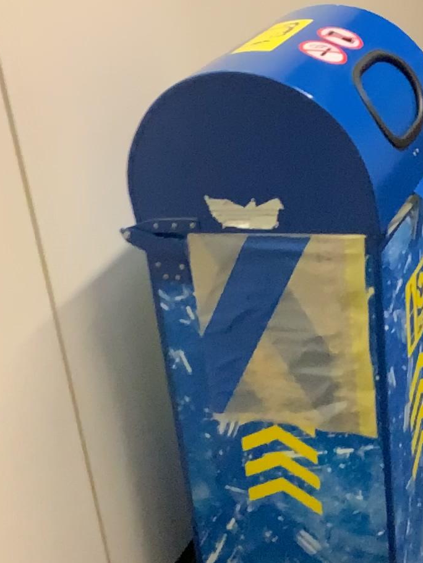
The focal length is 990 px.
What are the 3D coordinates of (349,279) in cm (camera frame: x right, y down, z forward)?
(19, 0, 135)

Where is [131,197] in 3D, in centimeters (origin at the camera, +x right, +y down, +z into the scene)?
(-11, -12, 143)

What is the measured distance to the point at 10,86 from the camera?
1371 mm

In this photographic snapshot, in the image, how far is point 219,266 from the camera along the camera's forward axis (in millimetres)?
1427

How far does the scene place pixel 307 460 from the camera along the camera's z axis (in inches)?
59.6

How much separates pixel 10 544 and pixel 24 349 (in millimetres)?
291

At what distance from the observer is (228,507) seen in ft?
5.40

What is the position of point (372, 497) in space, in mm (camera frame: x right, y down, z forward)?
(256, 345, 1561)

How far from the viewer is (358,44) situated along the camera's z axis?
141 cm

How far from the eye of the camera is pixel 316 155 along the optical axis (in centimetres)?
127

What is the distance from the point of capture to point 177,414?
5.33 feet

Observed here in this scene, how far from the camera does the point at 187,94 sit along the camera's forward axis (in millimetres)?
1333

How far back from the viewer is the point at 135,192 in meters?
1.42
